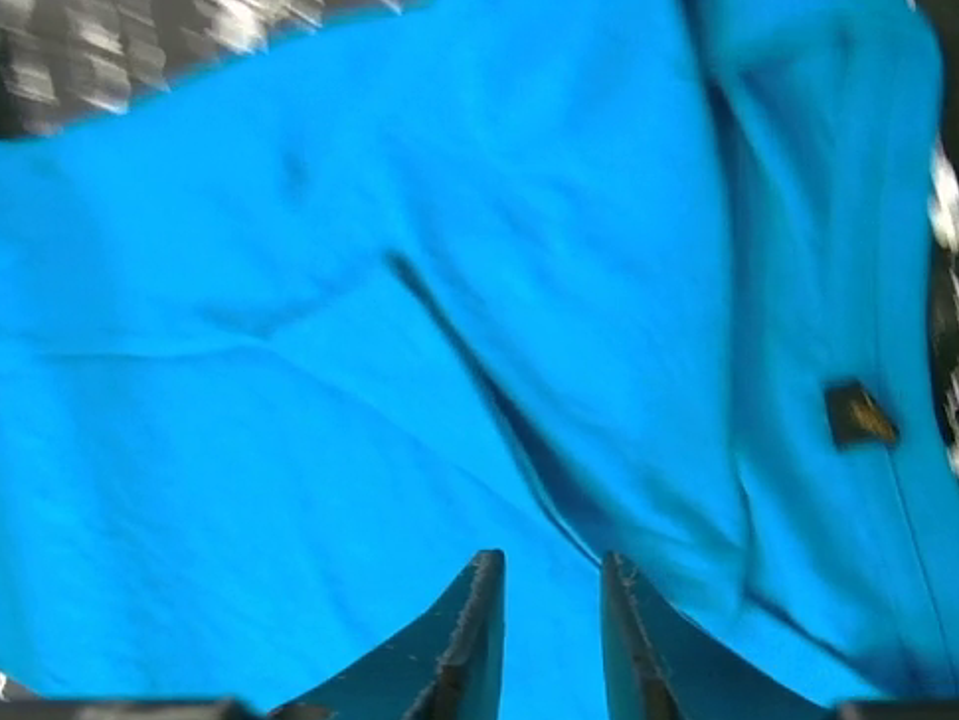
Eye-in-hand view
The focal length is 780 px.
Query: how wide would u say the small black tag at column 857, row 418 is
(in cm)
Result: 1.3 cm.
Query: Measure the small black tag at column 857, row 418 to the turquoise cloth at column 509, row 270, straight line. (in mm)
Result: 107 mm.
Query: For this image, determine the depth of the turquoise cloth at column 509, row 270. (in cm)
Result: 22.8 cm.
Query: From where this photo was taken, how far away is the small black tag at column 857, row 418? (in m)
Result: 0.188 m.
